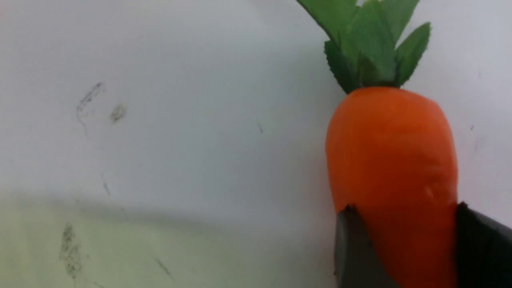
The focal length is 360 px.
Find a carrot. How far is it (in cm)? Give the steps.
Pixel: (390, 147)
Edges: (326, 152), (451, 130)
Size in the image = sqrt((451 - 326)^2 + (152 - 130)^2) = 127 px
Real size: about 4.1 cm
Distance from the camera = focal length * real size / size in the image = 360 * 4.1 / 127 = 11.6 cm
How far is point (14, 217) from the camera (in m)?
0.152
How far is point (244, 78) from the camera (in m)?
0.165
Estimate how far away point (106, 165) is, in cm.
15.7
